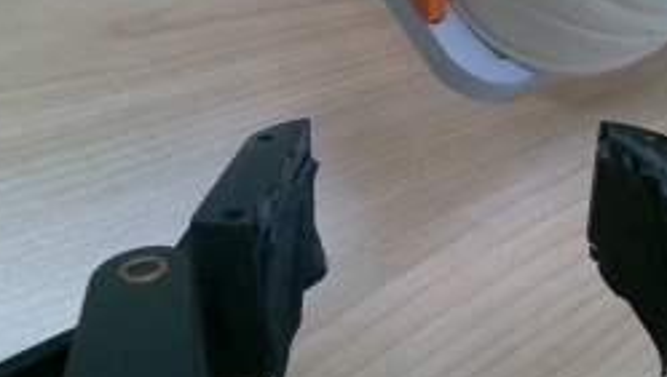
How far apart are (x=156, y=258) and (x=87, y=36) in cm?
12.0

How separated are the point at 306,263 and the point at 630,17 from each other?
122 millimetres

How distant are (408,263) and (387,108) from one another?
0.051 metres

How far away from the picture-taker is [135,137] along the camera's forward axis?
0.540ft

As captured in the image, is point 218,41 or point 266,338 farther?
point 218,41

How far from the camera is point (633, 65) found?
21.7cm

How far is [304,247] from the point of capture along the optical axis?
10.0 centimetres

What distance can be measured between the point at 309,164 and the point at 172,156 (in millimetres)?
74

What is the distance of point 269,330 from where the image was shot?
0.080 m

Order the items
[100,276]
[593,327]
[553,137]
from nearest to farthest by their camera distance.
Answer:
[100,276]
[593,327]
[553,137]

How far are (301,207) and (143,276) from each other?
3.1 cm

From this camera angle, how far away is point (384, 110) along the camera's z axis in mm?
185

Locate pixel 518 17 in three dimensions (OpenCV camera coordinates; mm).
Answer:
(58, -53, 173)

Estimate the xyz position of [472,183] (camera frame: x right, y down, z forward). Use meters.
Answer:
(0.045, -0.002, 0.182)

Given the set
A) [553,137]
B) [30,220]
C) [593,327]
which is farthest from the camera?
[553,137]

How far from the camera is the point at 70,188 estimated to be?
156 millimetres

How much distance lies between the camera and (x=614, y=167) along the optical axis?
93mm

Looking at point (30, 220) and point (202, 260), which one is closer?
point (202, 260)

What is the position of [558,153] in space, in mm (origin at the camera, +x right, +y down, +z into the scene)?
(78, -12, 194)

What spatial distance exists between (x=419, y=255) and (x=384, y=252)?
0.011m

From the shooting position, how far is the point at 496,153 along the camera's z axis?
188mm

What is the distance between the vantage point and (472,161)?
0.185 metres

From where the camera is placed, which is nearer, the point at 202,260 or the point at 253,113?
the point at 202,260
